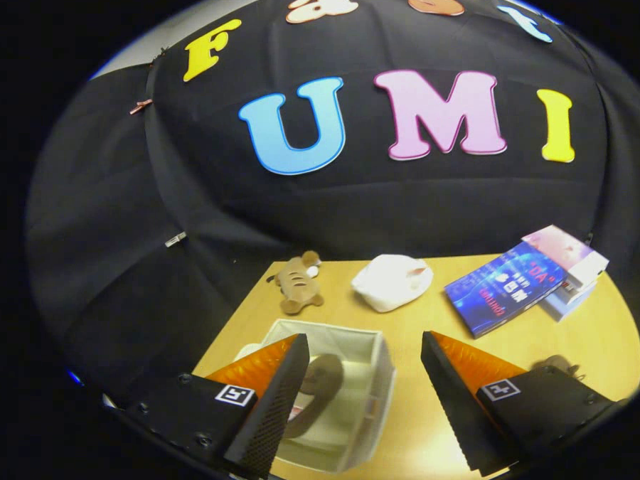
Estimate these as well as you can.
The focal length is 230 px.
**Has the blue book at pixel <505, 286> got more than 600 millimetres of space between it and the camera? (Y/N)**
N

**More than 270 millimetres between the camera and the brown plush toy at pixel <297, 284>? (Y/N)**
Y

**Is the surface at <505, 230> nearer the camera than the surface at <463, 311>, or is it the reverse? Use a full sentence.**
Of the two, the surface at <505, 230> and the surface at <463, 311>, the one nearest the camera is the surface at <463, 311>.

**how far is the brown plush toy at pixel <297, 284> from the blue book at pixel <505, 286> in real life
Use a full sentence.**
The distance separating the blue book at pixel <505, 286> and the brown plush toy at pixel <297, 284> is roughly 517 millimetres.

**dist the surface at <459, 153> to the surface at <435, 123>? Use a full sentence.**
The distance of the surface at <459, 153> from the surface at <435, 123> is about 117 millimetres.

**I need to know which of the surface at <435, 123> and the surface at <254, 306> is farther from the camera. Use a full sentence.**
As for the surface at <435, 123> and the surface at <254, 306>, the farther away is the surface at <254, 306>.

